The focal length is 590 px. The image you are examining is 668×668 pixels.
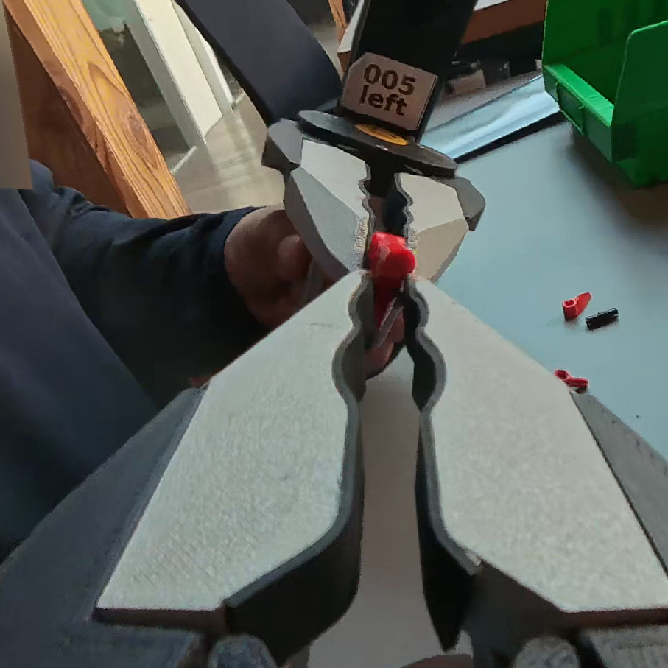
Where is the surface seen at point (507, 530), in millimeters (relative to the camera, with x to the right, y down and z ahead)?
(22, 24, 71)

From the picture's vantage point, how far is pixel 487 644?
71 millimetres

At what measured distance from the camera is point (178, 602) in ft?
0.218

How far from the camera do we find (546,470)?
79 millimetres

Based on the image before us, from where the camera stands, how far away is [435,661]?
0.604 ft

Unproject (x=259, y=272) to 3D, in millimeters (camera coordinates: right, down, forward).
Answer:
(-35, -31, 312)

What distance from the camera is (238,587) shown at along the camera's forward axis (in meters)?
0.068

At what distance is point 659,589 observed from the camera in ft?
0.206

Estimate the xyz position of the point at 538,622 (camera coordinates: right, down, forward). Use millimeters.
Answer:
(23, 31, 62)

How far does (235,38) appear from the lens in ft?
3.905

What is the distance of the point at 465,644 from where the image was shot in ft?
0.615

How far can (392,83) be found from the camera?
0.271 m
